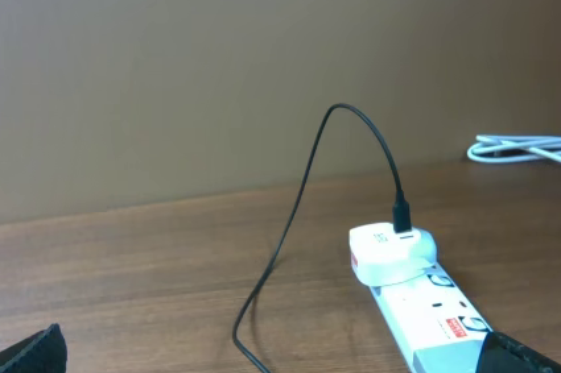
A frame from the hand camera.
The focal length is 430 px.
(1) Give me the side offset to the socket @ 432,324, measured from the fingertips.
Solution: 11.5 cm right.
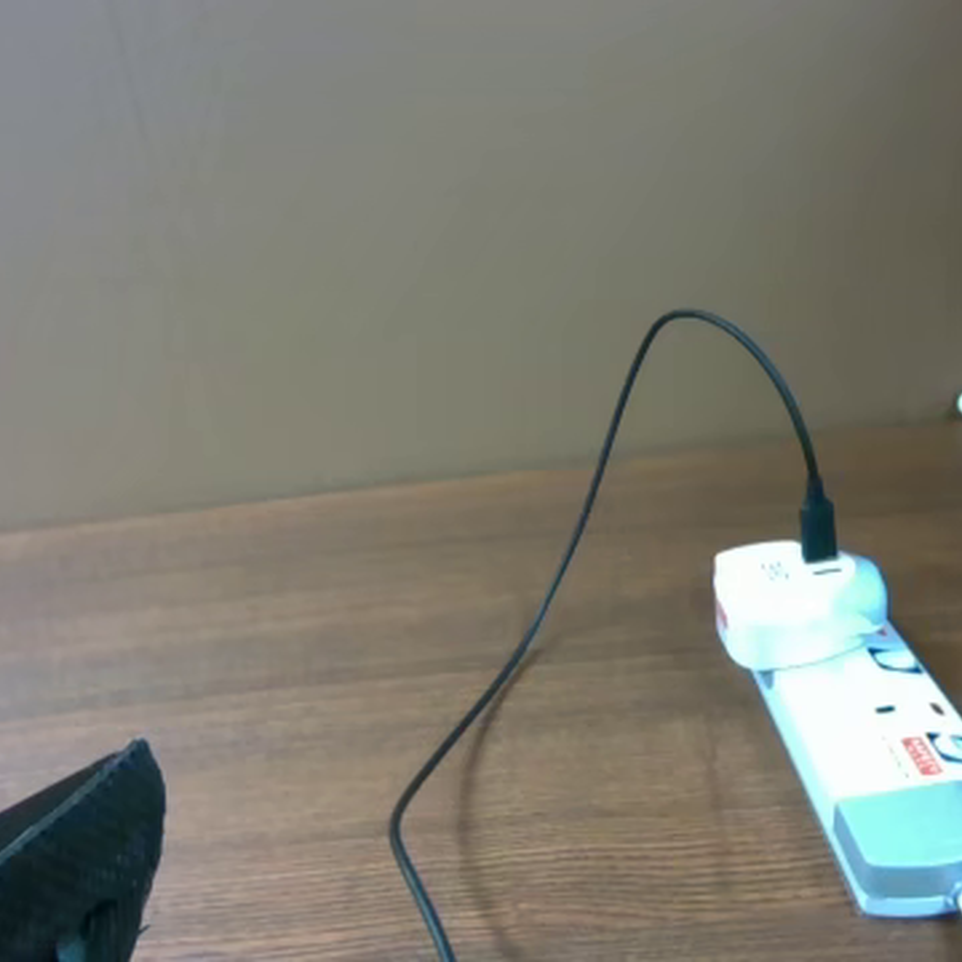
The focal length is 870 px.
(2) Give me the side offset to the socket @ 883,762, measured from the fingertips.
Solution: 10.6 cm right.
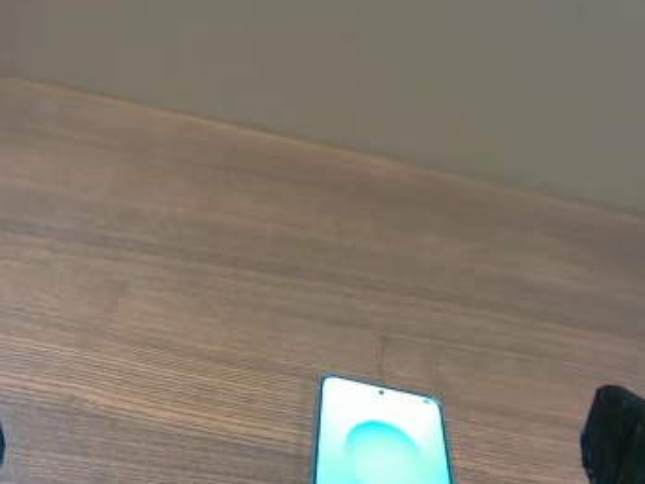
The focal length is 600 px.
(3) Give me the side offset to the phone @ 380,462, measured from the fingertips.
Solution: 4.1 cm right.
